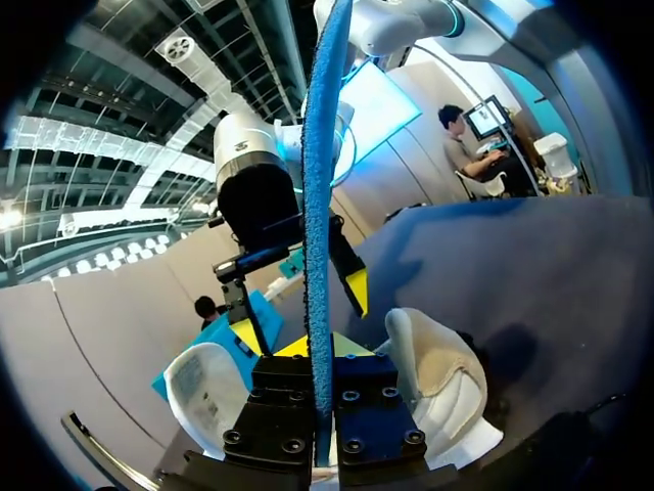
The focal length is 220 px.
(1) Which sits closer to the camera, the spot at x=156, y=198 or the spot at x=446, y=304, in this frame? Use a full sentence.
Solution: In this photo, of the spot at x=156, y=198 and the spot at x=446, y=304, the one closer to the camera is the spot at x=446, y=304.
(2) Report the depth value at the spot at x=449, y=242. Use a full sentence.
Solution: The depth at the spot at x=449, y=242 is 38.0 cm.
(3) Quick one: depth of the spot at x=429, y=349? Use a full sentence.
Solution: In this image, the depth of the spot at x=429, y=349 is roughly 8.4 cm.
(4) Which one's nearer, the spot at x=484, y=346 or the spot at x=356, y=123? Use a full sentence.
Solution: Comparing how far the spot at x=484, y=346 and the spot at x=356, y=123 are from the camera, the nearer is the spot at x=484, y=346.
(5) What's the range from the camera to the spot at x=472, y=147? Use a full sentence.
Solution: The depth of the spot at x=472, y=147 is 182.6 cm.
